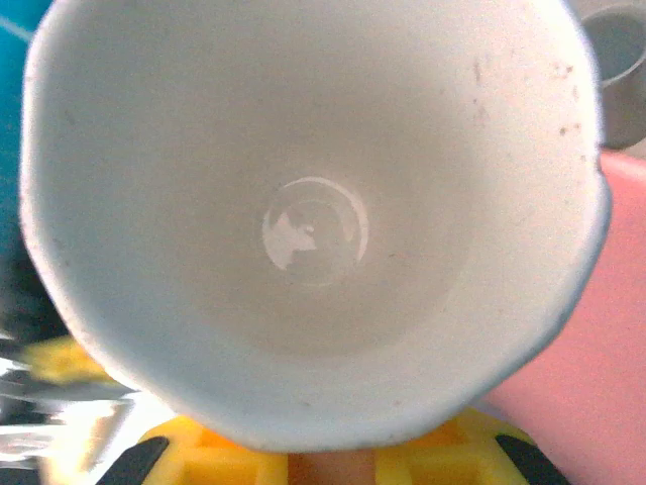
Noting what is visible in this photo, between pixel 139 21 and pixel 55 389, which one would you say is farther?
pixel 55 389

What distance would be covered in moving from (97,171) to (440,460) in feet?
0.23

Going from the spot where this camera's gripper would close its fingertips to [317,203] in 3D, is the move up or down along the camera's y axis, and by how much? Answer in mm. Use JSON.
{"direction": "up", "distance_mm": 50}

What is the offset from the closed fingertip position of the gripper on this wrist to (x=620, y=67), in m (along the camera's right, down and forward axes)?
(0.233, -0.177, 0.217)

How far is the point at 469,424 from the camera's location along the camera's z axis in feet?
0.21

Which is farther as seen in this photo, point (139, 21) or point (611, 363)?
point (611, 363)

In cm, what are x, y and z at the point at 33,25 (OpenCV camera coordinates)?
(-37.9, -28.8, 51.0)

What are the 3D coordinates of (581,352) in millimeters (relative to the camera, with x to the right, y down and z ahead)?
(240, 98, 365)

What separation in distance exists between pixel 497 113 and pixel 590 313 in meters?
0.39

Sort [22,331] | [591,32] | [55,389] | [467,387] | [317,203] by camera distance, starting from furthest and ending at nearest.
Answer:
[591,32] > [22,331] > [55,389] > [317,203] > [467,387]

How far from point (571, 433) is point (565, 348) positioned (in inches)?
2.98

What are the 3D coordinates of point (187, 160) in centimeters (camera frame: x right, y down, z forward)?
(-3.1, -1.9, 8.8)

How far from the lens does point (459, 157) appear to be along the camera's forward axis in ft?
0.26

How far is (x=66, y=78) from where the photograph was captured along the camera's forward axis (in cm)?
5.6

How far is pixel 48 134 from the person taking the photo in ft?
0.18

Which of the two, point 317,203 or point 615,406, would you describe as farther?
point 615,406

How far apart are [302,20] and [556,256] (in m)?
0.06

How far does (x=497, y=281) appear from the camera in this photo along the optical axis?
62 millimetres

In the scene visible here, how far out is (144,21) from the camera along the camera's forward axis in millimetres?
63

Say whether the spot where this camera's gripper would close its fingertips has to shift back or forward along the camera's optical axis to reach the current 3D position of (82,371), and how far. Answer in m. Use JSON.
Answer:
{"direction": "forward", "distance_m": 0.108}

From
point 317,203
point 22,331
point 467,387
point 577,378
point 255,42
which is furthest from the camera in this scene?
point 577,378

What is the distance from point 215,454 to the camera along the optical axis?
0.06 m

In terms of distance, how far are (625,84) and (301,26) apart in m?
0.35

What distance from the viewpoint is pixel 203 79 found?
79mm

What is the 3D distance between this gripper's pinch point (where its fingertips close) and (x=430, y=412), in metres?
0.05

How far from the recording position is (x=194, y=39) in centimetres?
7.1
